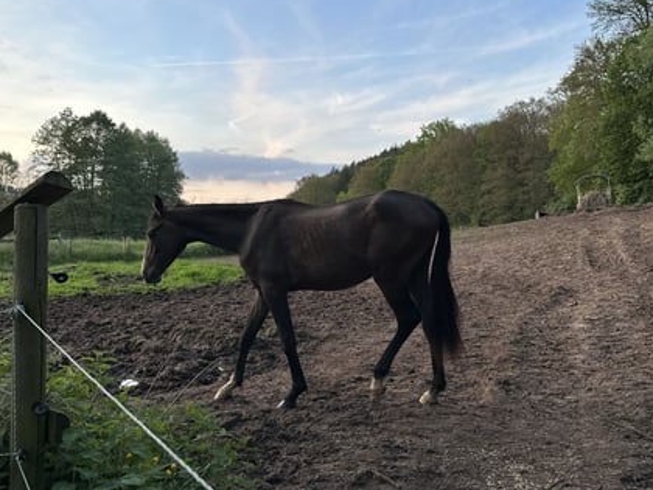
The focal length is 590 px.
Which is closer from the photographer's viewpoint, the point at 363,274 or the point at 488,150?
the point at 363,274

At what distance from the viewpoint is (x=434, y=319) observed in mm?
5324

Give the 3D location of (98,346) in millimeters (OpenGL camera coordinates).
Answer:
(-2667, -1187, -6895)

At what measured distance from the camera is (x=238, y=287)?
10698 mm

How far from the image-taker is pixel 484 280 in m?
10.6

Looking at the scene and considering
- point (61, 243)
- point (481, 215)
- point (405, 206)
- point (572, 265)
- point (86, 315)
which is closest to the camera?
point (405, 206)

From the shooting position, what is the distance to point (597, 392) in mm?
5304

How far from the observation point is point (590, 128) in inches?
762

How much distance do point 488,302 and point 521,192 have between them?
14961mm

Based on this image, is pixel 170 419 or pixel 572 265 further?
pixel 572 265

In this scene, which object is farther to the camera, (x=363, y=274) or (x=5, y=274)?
(x=5, y=274)

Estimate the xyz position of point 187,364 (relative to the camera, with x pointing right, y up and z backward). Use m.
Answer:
(-1.48, -1.27, -6.25)

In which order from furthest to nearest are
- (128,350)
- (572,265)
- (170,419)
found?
(572,265)
(128,350)
(170,419)

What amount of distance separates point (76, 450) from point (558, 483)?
290cm

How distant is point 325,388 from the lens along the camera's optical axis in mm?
5683

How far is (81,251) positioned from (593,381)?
1323cm

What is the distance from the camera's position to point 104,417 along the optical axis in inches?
119

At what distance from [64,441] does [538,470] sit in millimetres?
2973

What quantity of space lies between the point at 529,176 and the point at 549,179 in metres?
0.88

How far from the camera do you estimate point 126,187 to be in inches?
646

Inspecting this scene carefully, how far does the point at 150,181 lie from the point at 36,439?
592 inches

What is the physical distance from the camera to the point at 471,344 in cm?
716

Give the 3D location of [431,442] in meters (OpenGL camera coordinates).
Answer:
(0.77, -1.46, -4.36)
